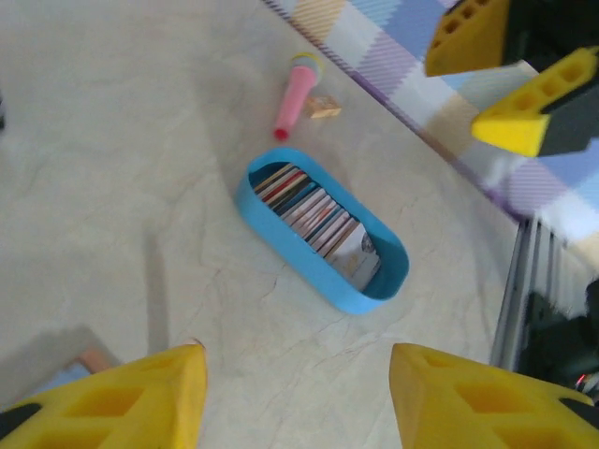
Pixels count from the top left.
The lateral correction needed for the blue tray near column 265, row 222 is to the left.
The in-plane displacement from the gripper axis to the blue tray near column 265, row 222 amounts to 2.7 cm left and 7.8 cm down.
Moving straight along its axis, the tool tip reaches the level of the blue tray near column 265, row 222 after 24.7 cm.
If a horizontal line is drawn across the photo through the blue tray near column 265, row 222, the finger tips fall below it.
